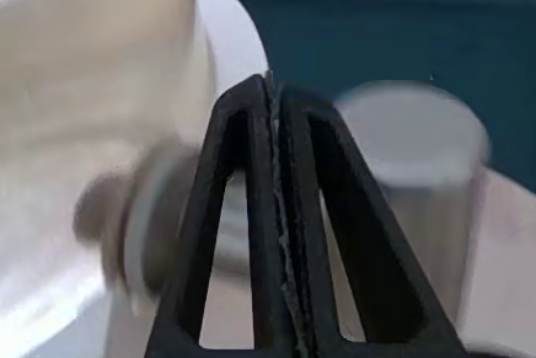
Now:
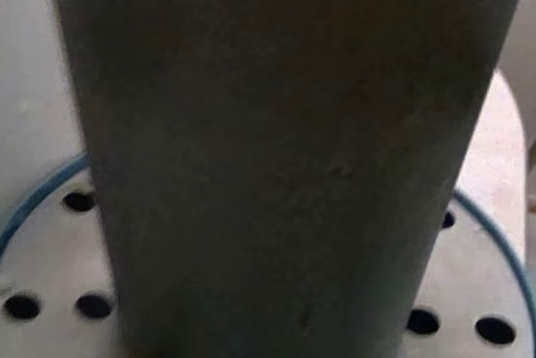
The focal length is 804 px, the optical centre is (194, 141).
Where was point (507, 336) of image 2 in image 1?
out of view
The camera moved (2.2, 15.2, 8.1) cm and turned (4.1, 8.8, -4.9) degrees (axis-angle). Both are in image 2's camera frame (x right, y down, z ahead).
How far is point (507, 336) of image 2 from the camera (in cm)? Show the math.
In image 1: out of view, so can't triangulate
Depth ≈ 18.0 cm
